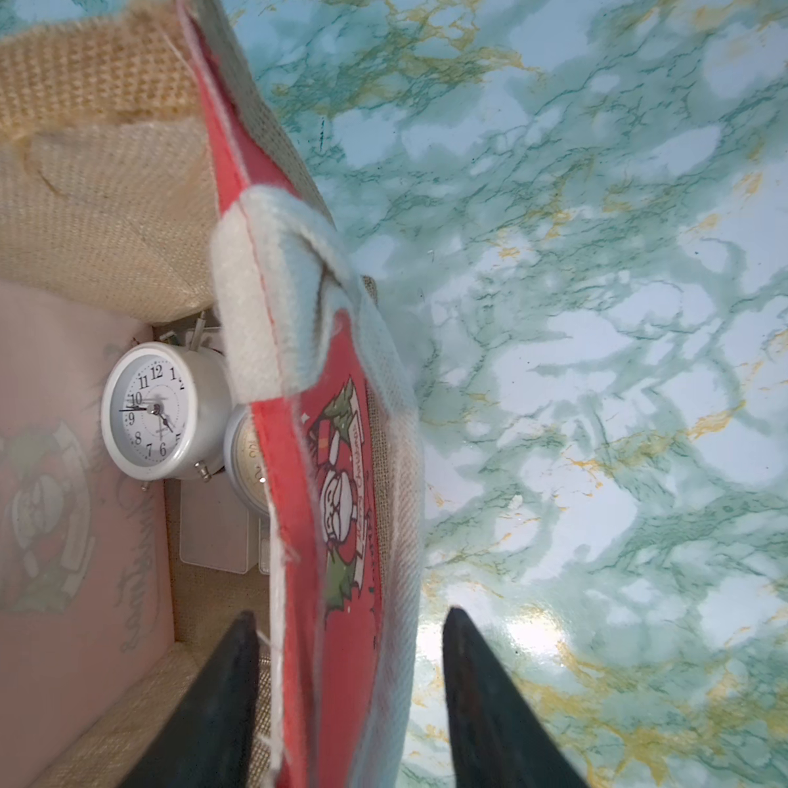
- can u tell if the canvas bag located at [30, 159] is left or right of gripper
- Left.
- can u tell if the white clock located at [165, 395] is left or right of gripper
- Left.
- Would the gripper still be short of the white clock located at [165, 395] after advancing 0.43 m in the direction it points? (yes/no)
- No.
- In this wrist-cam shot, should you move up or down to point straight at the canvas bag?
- Up.
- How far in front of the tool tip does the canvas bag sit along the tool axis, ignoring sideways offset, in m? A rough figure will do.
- 0.07 m.
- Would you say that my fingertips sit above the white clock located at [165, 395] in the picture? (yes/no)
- No.
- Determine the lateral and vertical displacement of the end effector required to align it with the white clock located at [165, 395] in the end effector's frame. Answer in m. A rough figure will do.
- 0.11 m to the left / 0.04 m down.
